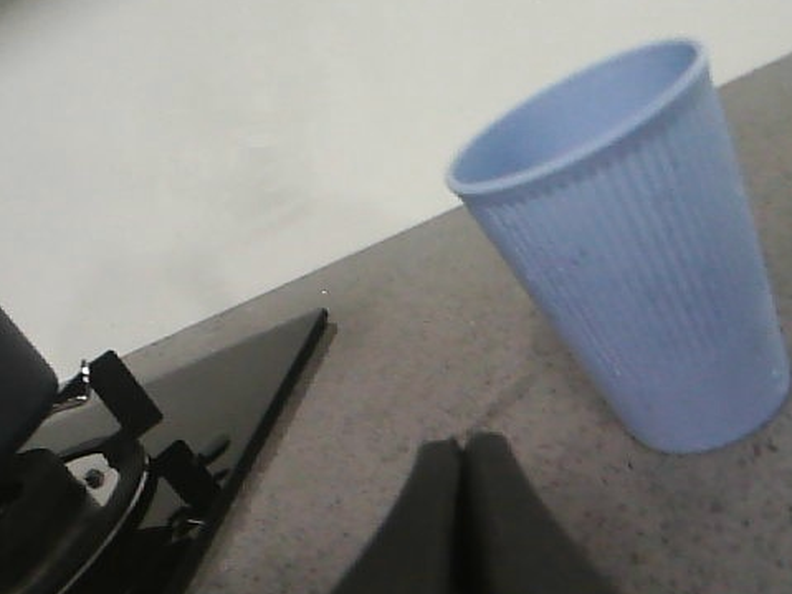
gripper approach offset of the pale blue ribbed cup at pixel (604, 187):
10 centimetres
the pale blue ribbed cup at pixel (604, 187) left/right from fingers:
3 centimetres to the right
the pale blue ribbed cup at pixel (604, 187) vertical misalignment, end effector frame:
2 centimetres up
